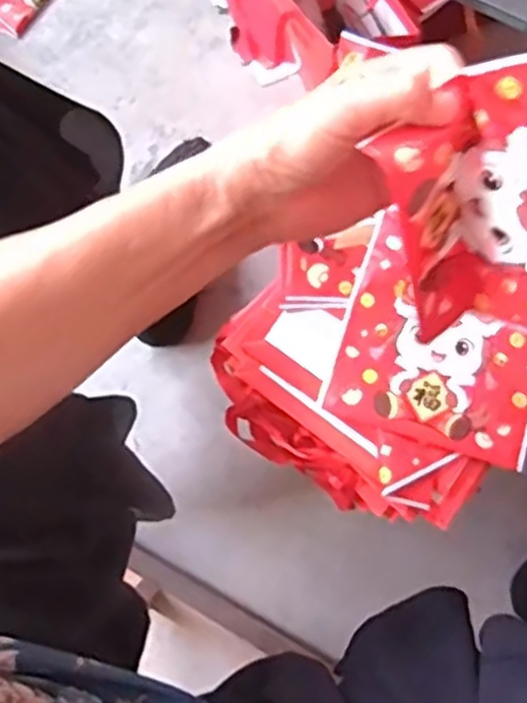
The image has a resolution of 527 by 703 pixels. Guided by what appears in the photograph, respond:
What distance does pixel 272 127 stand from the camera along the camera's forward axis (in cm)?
33.1

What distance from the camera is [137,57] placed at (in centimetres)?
91.4

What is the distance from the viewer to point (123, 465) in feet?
1.966

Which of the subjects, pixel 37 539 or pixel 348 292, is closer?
pixel 37 539

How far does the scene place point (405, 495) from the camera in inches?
20.51

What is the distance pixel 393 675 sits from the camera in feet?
1.413

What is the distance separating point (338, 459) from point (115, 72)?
599 millimetres

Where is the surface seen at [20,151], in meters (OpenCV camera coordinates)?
(-0.144, -0.121, 0.455)

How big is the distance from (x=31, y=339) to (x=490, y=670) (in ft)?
0.892

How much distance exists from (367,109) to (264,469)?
0.545m

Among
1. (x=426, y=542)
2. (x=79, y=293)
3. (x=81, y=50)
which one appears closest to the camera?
(x=79, y=293)

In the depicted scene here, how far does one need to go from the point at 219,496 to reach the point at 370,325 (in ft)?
1.083

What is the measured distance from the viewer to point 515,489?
0.787 metres

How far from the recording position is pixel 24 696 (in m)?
0.331

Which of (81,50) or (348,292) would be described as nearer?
(348,292)

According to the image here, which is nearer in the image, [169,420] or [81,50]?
[169,420]

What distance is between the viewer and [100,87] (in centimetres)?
91.1

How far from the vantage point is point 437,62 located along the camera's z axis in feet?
1.111

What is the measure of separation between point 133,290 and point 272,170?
8.2 cm

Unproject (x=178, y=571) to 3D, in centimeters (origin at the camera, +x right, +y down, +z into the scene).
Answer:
(-8.1, 21.4, 78.0)

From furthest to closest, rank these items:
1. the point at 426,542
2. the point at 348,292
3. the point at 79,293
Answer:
the point at 426,542, the point at 348,292, the point at 79,293

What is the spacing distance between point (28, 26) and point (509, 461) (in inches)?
31.29

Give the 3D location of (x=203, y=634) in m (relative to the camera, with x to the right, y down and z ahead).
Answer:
(-0.055, 0.271, 0.770)
